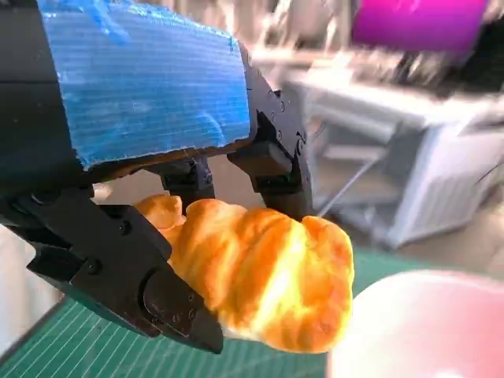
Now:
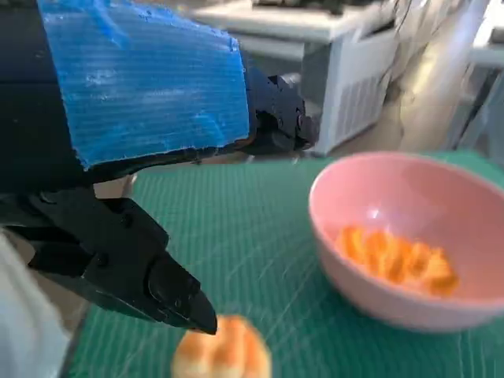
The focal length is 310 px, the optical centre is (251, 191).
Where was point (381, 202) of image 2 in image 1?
[464, 356]
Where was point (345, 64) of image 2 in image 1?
[438, 155]
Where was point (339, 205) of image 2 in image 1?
[389, 340]
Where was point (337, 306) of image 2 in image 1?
out of view
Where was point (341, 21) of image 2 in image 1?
[442, 109]
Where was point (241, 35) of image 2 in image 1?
[330, 105]
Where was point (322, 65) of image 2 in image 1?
[411, 150]
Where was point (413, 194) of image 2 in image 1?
out of view
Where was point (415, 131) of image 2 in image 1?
out of view
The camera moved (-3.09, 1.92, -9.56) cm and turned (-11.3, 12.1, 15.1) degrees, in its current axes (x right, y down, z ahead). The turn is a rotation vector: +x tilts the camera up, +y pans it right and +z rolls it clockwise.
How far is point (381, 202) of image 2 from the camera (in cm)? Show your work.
In image 1: (464, 356)
Lens distortion: small
With the camera's turn undone = (464, 356) rotated by (11.3, -12.1, -15.1) degrees = (391, 229)
Disparity in y = 229 − 202 = 27 px
Pixels from centre = 229 − 191 = 38 px
Depth = (focal length × move down − pixels from centre × move ahead) / disparity = (310 × 1.92 − 38 × (-9.56)) / 27 = (595.2 − (-363.28)) / 27 = 958.48 / 27 = 35.5 cm
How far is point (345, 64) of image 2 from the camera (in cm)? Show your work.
In image 1: (438, 155)
Lens distortion: small
With the camera's turn undone = (438, 155) rotated by (11.3, -12.1, -15.1) degrees = (343, 59)
Disparity in y = 59 − 64 = -5 px, too small to triangulate
Estimated depth ≈ 132.1 cm
